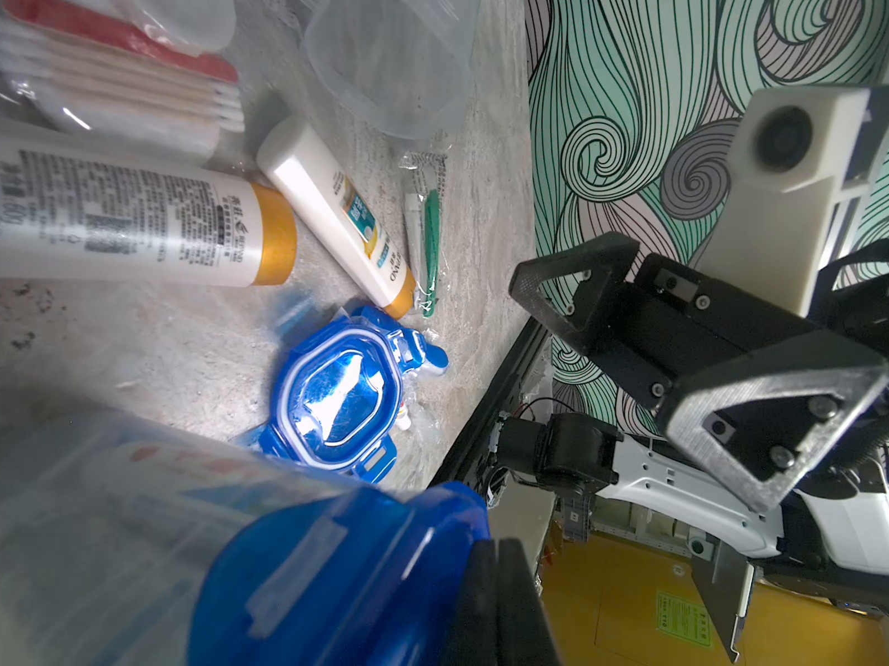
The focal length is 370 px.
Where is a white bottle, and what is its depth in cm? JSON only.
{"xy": [297, 160], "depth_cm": 17.2}
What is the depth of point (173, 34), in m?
0.13
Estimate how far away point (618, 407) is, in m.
0.78
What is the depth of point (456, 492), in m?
0.09
